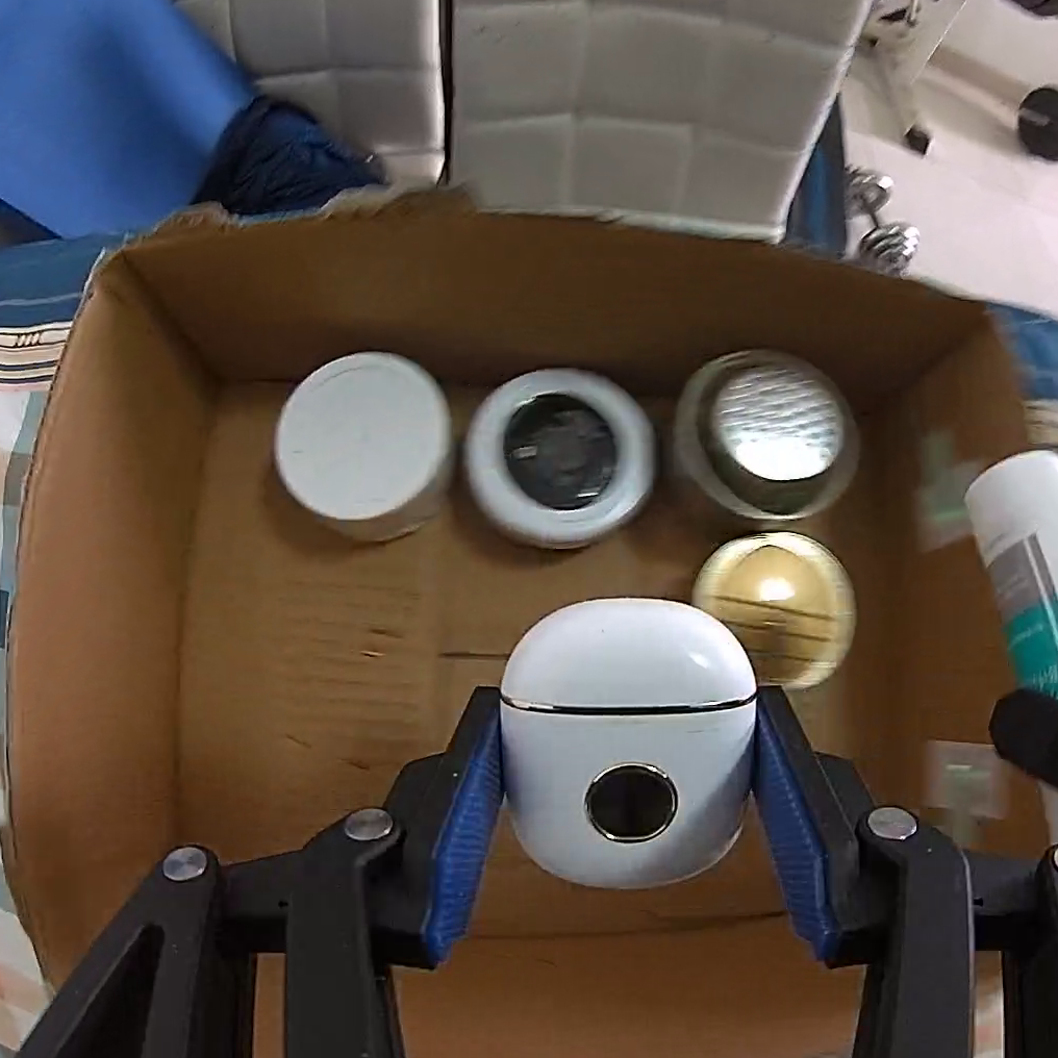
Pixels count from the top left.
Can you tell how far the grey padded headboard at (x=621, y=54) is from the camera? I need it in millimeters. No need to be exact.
Around 485 millimetres.
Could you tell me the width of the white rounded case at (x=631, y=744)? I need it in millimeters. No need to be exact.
Around 45 millimetres.
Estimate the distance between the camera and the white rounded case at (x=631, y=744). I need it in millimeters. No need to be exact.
Around 102 millimetres.
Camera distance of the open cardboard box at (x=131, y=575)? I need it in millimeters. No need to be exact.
Around 186 millimetres.
